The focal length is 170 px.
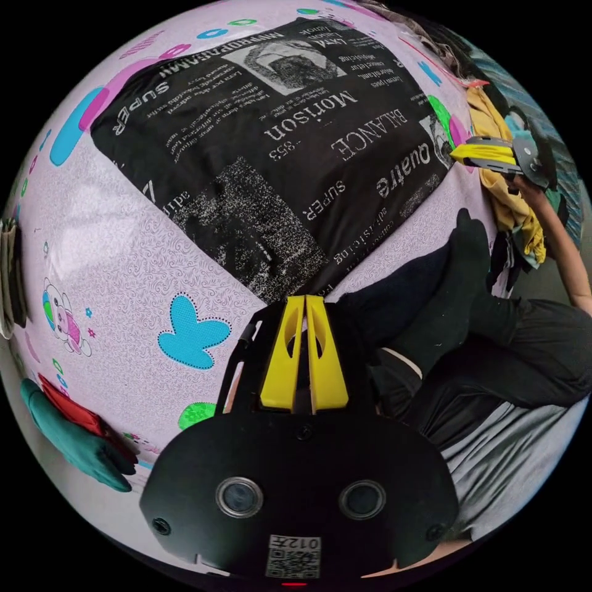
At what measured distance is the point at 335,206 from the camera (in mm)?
167

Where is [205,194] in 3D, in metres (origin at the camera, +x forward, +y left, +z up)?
(0.131, 0.086, 0.100)

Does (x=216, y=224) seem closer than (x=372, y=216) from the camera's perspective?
Yes

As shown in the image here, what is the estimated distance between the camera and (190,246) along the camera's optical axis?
0.535 ft

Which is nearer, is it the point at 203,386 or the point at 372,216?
the point at 372,216

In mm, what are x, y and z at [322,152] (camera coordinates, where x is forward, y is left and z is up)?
(138, -25, 151)

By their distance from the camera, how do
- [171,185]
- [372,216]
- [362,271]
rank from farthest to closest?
[362,271] > [372,216] > [171,185]

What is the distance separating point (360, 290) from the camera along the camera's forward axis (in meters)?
0.232

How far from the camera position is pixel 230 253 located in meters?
0.161

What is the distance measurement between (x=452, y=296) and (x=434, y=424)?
0.782 ft

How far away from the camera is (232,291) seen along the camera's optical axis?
0.640 feet

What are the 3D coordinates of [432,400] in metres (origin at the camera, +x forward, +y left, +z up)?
(0.251, -0.268, -0.196)

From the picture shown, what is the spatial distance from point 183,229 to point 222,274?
0.066m

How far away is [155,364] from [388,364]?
0.352 m

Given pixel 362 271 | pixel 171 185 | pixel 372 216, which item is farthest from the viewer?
pixel 362 271

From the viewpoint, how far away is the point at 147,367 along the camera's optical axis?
199 mm

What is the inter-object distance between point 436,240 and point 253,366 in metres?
0.354

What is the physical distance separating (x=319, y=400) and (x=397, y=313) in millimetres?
234

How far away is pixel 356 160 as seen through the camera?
0.147 meters

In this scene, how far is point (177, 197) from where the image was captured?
12.3 cm

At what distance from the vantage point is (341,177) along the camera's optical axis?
0.153 metres

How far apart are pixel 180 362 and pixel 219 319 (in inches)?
3.90
